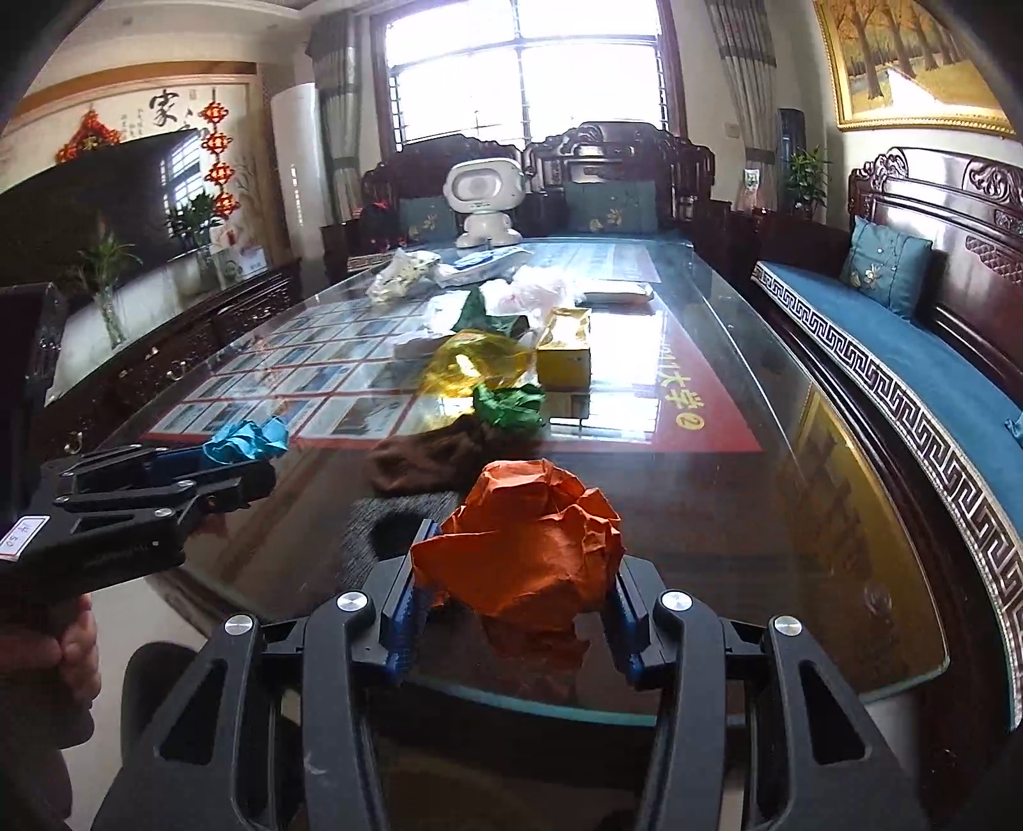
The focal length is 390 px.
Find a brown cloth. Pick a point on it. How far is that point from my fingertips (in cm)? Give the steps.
Where the fingertips would meet: at (512, 537), depth ≈ 12.9 cm
Brown cloth: at (449, 457), depth ≈ 26.5 cm
Forward = object depth − fingertip depth = 26.5 − 12.9 = 13.6 cm
Right of the fingertips ≈ -4.2 cm
Down from the fingertips ≈ -1.7 cm
Distance = √(forward² + right² + down²) = √(13.6² + (-4.2)² + (-1.7)²) = 14.3 cm
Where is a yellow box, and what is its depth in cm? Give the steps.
Pixel: (562, 350)
Edge pixels: (537, 349), (589, 349)
Apparent size = 589 − 537 = 52 px
Actual size ≈ 4.6 cm
Depth = focal length × actual size / apparent size = 390 × 4.6 / 52 = 34.5 cm
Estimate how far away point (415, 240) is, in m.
2.15
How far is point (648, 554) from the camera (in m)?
0.20
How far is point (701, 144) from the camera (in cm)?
163.7
